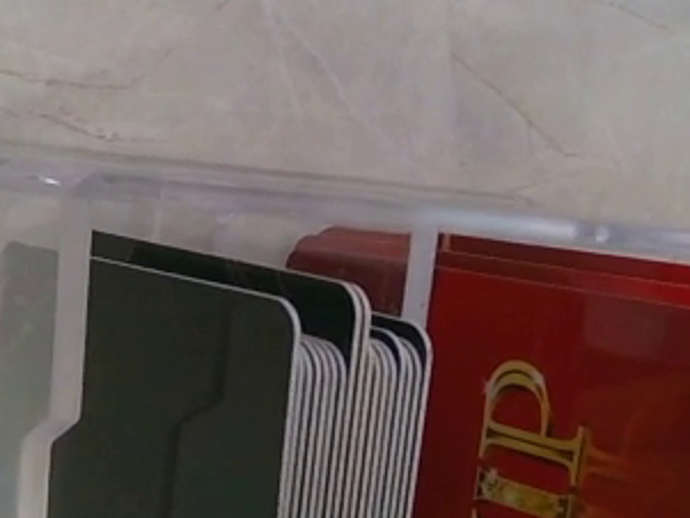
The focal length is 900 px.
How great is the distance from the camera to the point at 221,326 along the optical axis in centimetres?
8.4

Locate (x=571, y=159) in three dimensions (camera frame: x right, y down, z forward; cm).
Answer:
(3.7, -1.6, 15.5)

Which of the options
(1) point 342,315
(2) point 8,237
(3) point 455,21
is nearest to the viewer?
(1) point 342,315

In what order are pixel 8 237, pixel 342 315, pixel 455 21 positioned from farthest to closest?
pixel 455 21, pixel 8 237, pixel 342 315

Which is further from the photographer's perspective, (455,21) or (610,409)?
(455,21)

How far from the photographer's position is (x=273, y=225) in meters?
0.137

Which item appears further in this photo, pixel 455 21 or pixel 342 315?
pixel 455 21

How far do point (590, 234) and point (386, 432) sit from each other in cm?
8.4

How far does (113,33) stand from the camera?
125 millimetres

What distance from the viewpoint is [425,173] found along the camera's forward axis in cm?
14.5

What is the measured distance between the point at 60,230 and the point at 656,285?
0.078 metres

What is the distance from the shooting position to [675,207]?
0.165 metres

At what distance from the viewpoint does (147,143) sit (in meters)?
0.128

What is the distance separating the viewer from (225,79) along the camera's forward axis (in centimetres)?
13.1

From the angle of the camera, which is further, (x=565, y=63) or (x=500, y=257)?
(x=565, y=63)

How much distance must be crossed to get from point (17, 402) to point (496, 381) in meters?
0.069

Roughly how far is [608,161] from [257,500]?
0.100m

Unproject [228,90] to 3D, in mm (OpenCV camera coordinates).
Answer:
(-17, -24, 132)

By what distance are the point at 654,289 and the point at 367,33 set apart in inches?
2.59

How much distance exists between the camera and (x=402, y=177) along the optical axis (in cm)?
14.4

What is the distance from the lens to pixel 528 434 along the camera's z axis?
0.097 metres

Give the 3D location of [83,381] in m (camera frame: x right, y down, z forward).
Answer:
(-0.029, 0.013, 0.096)

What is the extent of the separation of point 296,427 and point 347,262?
3.3cm
